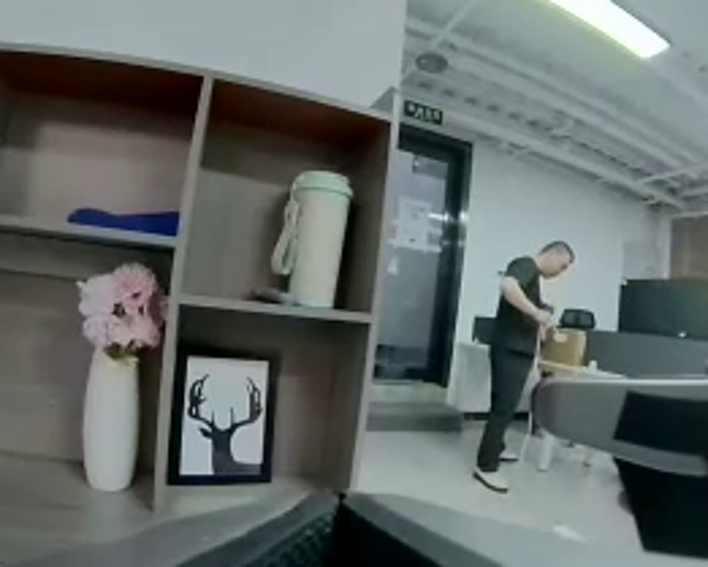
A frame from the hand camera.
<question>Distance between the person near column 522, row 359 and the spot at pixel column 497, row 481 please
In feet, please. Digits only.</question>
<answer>2.6</answer>
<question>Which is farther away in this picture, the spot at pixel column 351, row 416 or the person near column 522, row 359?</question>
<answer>person near column 522, row 359</answer>
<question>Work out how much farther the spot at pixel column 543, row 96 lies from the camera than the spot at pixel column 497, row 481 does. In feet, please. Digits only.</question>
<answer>1.8</answer>
